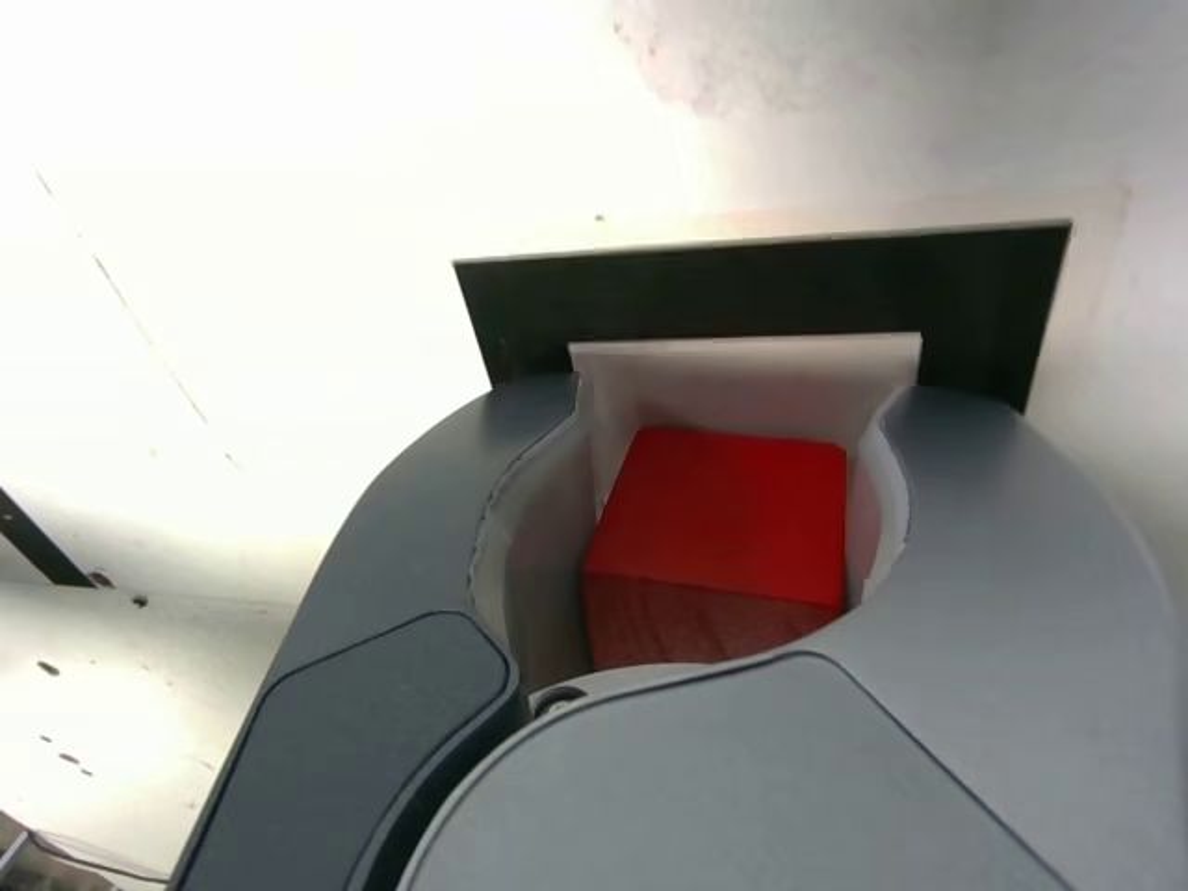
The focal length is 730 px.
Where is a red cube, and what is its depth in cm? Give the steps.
Position in the image: (715, 557)
Endpoints: (589, 549), (843, 549)
Size in pixels = 843 − 589 = 254 px
Actual size ≈ 3.9 cm
Distance = focal length × actual size ÷ size in pixels = 730 × 3.9 ÷ 254 = 11.2 cm
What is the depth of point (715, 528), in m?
0.12
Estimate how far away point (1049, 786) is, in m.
0.05
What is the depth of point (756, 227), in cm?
11.4
